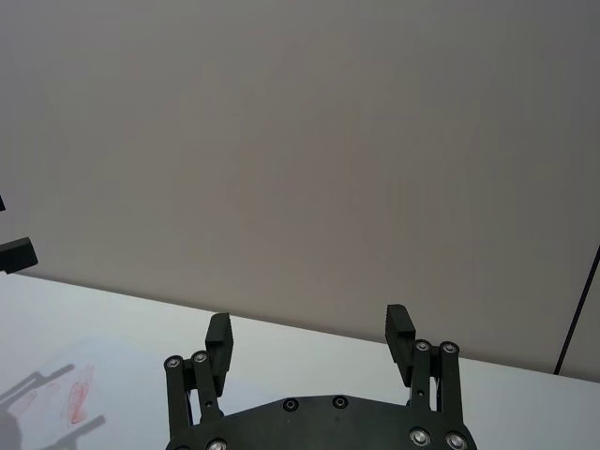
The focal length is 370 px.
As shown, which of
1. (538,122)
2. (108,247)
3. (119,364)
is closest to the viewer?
(538,122)

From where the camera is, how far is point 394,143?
1.131 feet

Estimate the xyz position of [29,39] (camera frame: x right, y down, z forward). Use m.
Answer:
(-0.293, -0.199, 0.392)

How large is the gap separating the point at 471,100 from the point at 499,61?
0.037 m

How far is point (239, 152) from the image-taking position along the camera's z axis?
1.257ft

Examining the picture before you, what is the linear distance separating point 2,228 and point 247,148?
1.352 ft

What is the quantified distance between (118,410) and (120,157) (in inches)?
10.44

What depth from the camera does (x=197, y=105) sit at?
0.371 m

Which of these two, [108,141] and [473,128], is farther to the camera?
[108,141]

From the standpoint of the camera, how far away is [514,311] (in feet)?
1.298

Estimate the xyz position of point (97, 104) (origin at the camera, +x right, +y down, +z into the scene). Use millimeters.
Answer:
(-224, -132, 399)

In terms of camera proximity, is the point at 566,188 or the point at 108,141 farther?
the point at 108,141

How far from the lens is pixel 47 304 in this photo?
48.1 cm

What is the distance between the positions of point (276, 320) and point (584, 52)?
410mm

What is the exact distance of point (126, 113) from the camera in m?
0.394

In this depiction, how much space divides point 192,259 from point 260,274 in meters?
0.089

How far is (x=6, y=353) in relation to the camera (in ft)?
1.317

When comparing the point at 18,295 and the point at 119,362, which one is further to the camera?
the point at 18,295

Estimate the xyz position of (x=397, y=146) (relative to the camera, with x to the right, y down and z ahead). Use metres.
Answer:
(0.089, -0.073, 0.345)

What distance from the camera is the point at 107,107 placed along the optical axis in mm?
396

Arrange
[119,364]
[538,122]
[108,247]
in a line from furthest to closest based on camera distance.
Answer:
[108,247], [119,364], [538,122]

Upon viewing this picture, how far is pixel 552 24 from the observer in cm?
28.8

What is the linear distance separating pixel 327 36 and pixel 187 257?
0.989 feet
